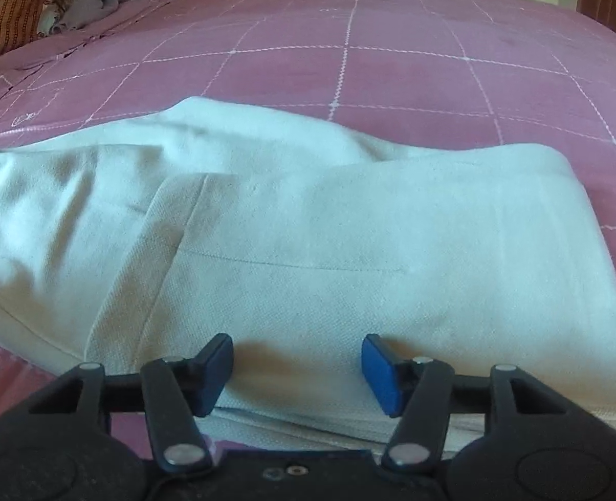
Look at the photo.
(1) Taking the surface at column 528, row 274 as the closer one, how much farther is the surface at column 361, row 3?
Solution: About 51.9 cm further away.
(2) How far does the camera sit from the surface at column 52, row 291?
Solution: 20.1 cm or so.
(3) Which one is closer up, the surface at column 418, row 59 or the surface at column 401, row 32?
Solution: The surface at column 418, row 59 sits closer.
